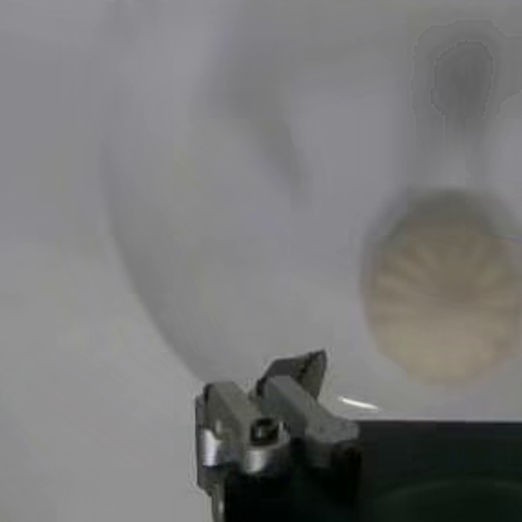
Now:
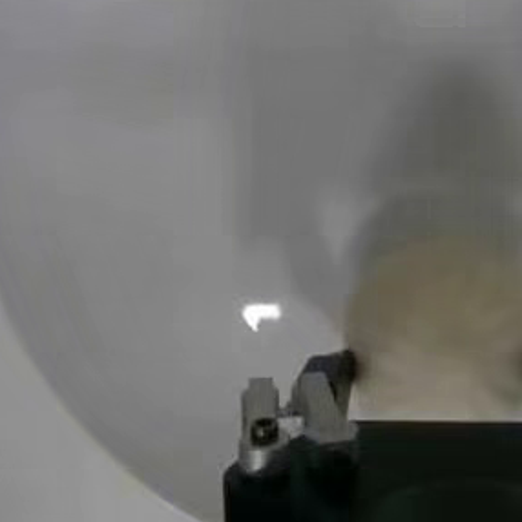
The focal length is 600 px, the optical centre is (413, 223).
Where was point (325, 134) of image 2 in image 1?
[356, 128]
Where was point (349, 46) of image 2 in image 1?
[379, 62]
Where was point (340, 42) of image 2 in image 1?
[373, 59]
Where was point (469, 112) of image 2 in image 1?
[468, 119]
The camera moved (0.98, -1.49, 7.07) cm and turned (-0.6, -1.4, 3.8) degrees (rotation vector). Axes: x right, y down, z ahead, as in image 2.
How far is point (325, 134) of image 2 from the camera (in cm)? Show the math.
Same point in image 1: (356, 128)
Lens distortion: small
Without the rotation = (356, 128) rotated by (0.6, 1.4, -3.8) degrees = (364, 125)
Shift in x = 364 - 325 = 39 px
Pixels from centre = 364 - 413 = -49 px
Depth = (focal length * move right - pixels from centre * move ahead) / shift = (600 * 0.98 - (-49) * 7.07) / 39 = (588 - (-346.43)) / 39 = 934.43 / 39 = 24.0 cm
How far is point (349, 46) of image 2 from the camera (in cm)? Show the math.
Same point in image 1: (379, 62)
Lens distortion: small
Without the rotation = (379, 62) rotated by (0.6, 1.4, -3.8) degrees = (383, 58)
Shift in x = 383 - 349 = 34 px
Pixels from centre = 383 - 413 = -30 px
Depth = (focal length * move right - pixels from centre * move ahead) / shift = (600 * 0.98 - (-30) * 7.07) / 34 = (588 - (-212.1)) / 34 = 800.1 / 34 = 23.5 cm
